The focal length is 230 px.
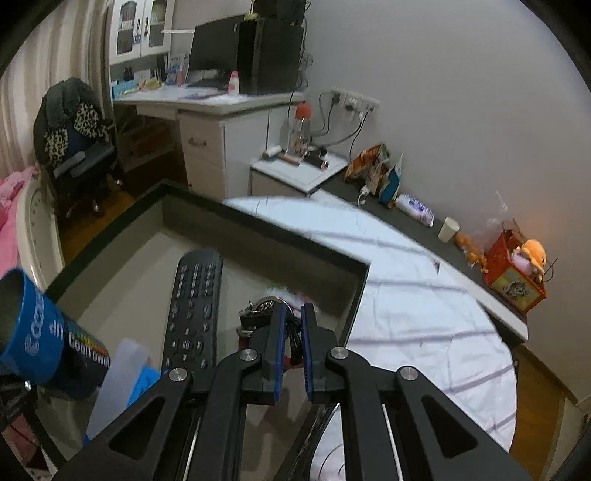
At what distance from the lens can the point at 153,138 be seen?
1.661 metres

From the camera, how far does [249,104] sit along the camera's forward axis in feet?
2.341

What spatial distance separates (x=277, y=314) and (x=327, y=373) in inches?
1.68

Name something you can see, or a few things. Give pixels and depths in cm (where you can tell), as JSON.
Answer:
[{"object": "red box", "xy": [513, 273]}, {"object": "nightstand", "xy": [295, 173], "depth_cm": 90.6}, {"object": "paper cup", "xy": [448, 229], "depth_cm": 77.8}, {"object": "black remote", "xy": [195, 307], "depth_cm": 16.8}, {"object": "box floor", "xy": [122, 266], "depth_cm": 19.9}]

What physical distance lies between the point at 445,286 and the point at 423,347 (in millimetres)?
101

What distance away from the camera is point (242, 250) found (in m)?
0.223

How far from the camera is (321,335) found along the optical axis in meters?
0.093

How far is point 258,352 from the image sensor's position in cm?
8.1

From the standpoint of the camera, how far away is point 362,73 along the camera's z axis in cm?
73.1

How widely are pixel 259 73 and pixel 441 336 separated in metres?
0.991

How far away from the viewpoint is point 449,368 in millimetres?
171

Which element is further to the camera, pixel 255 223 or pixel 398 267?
pixel 398 267

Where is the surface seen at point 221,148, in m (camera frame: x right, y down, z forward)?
(-0.260, -0.389, 0.758)

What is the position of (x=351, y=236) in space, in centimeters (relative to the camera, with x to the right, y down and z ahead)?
(7.5, -2.2, 27.8)

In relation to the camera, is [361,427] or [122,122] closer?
[361,427]

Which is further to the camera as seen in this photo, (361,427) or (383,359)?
(383,359)

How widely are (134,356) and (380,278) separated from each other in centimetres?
25.2

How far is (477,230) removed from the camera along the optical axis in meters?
0.771
